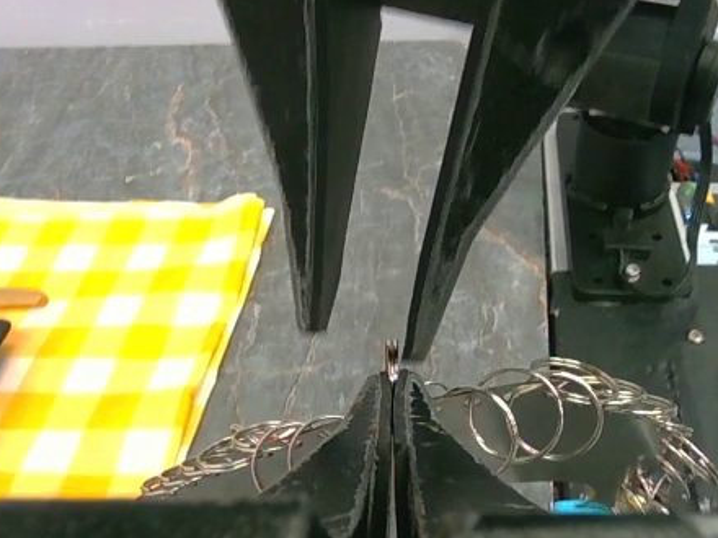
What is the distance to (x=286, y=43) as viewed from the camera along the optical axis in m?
0.10

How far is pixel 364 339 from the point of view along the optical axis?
0.38 m

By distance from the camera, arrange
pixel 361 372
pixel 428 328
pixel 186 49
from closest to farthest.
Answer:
pixel 428 328, pixel 361 372, pixel 186 49

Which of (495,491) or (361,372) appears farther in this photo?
(361,372)

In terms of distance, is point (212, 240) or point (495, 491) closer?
point (495, 491)

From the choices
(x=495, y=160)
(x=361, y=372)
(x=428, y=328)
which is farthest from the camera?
(x=361, y=372)

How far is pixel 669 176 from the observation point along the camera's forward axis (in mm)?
416

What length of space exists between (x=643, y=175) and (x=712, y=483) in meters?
0.19

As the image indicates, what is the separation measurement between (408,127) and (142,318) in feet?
0.87

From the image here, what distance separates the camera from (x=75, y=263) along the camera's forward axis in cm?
45.1

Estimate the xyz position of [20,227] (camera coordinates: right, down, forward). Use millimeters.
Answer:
(-247, -30, 486)

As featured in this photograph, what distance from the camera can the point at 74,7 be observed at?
2.393 feet

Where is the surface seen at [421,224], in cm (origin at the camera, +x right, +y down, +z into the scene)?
(4.4, -3.1, 44.7)

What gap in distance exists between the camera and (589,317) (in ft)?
1.20

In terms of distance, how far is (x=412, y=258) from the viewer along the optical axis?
42.3 cm

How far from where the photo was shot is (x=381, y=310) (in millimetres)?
393

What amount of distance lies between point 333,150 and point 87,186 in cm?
45.3

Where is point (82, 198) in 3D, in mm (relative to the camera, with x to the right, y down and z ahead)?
(-213, -54, 512)

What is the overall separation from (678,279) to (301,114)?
326 millimetres

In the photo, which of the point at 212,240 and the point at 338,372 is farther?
the point at 212,240

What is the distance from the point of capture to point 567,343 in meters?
0.36

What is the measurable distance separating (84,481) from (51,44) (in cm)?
60.6

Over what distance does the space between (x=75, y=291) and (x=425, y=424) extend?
1.238 ft
